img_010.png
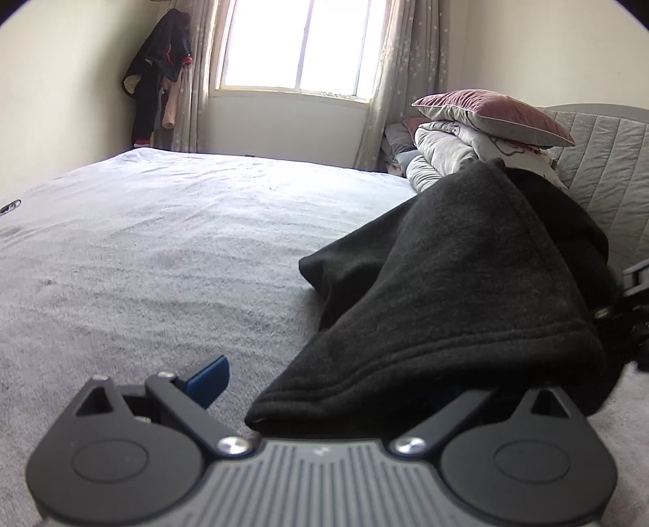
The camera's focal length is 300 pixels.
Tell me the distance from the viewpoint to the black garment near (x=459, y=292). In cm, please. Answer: That's 11.9 cm.
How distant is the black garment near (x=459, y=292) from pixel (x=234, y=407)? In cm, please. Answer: Estimated: 15.8 cm.
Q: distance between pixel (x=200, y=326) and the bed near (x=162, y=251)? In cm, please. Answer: About 18.1 cm.
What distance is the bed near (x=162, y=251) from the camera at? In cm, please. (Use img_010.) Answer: Looks like 37.5 cm.
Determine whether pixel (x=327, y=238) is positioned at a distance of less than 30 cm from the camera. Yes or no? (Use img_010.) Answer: no
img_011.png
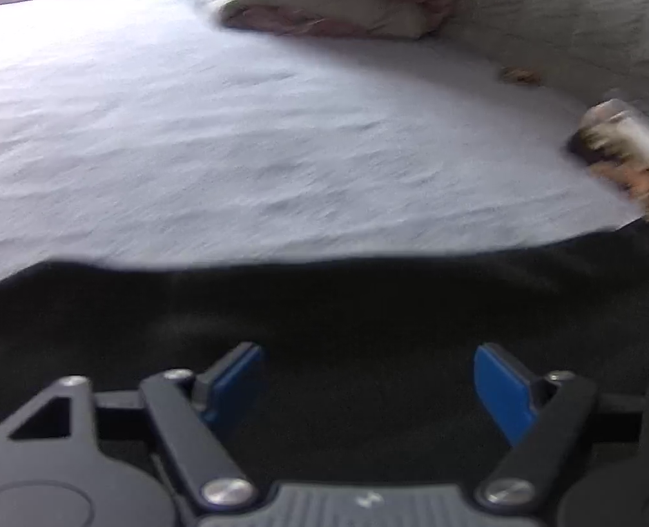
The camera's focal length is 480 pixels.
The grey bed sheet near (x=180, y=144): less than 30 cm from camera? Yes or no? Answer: no
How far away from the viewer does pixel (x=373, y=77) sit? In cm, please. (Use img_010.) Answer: Roughly 211.8 cm from the viewpoint.
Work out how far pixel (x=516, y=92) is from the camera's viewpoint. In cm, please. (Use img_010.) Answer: It's about 129.3 cm away.
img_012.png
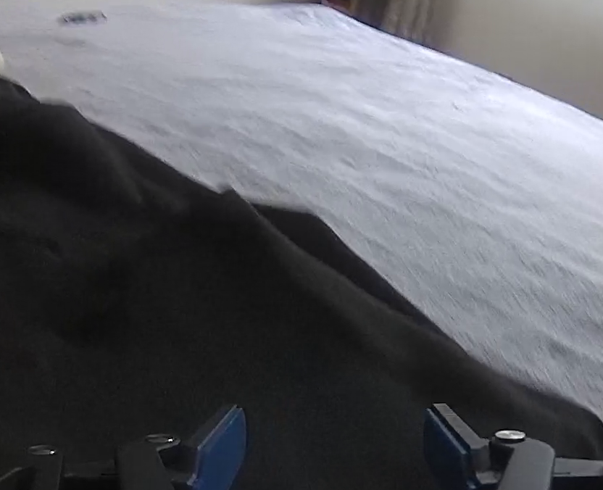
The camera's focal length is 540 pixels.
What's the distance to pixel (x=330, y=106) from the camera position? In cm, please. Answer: Depth: 71.0 cm.
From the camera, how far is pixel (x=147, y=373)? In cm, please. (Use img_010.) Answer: I'd say 19.7 cm.
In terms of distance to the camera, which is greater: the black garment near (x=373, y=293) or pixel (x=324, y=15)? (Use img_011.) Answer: Pixel (x=324, y=15).
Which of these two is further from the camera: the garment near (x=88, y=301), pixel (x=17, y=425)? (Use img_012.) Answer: The garment near (x=88, y=301) is farther.
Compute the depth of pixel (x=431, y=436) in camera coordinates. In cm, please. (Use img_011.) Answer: About 19.6 cm from the camera.
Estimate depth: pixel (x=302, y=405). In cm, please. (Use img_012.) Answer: 21.5 cm from the camera.
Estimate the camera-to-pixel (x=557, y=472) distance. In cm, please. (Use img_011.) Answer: Estimated at 6.2 cm.
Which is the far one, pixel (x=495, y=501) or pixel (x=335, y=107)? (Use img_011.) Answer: That would be pixel (x=335, y=107).
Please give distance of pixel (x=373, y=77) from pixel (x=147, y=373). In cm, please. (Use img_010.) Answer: I'd say 273.4 cm.
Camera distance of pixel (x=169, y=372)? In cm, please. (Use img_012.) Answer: 22.1 cm or so.
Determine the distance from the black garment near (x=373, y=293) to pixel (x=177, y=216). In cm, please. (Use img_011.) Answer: Around 15.7 cm, point to point.
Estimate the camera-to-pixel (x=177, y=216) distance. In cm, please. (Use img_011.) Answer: Approximately 32.3 cm.
